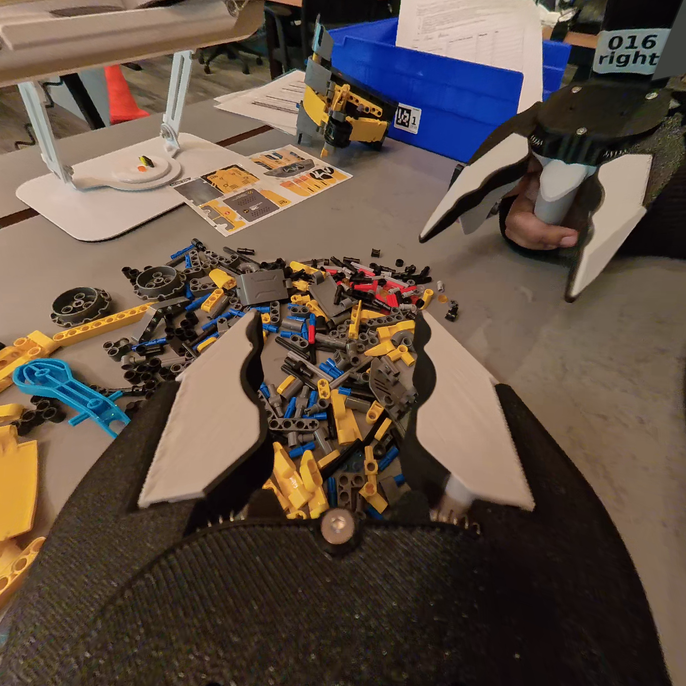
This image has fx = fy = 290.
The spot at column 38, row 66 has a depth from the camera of nineteen centimetres.
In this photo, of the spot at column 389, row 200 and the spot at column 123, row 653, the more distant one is the spot at column 389, row 200.
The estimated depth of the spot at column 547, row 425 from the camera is nineteen centimetres.
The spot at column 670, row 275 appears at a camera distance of twenty-nine centimetres.
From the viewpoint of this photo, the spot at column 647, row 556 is fifteen centimetres away.
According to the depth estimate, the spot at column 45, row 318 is twenty-three centimetres from the camera.
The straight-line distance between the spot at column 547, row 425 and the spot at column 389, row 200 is twenty-nine centimetres.
